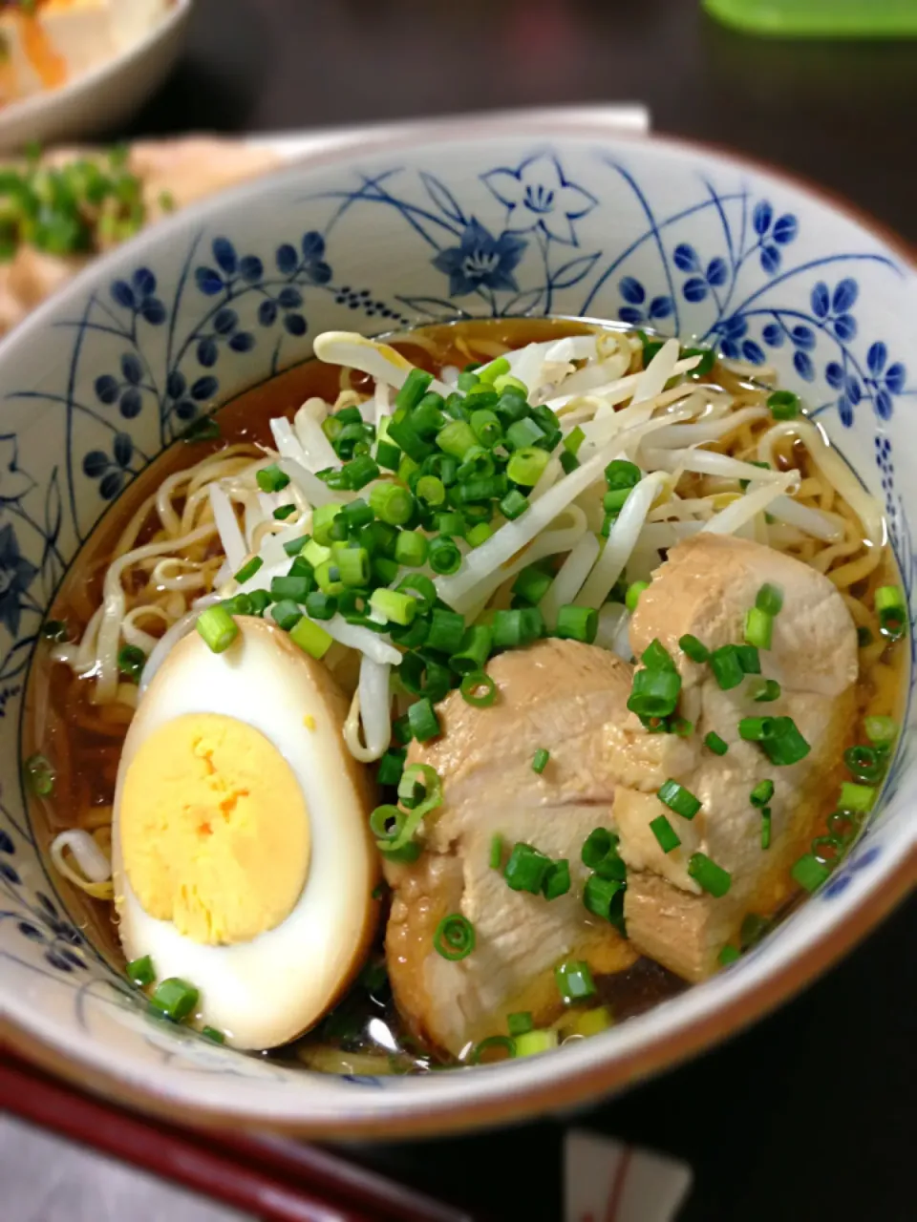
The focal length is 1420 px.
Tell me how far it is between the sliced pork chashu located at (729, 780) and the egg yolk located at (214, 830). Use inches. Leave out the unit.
2.6
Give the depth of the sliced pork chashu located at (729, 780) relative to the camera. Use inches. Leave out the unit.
7.1
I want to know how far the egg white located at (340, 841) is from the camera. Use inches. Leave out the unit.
7.2
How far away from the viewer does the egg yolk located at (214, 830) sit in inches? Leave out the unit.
7.2
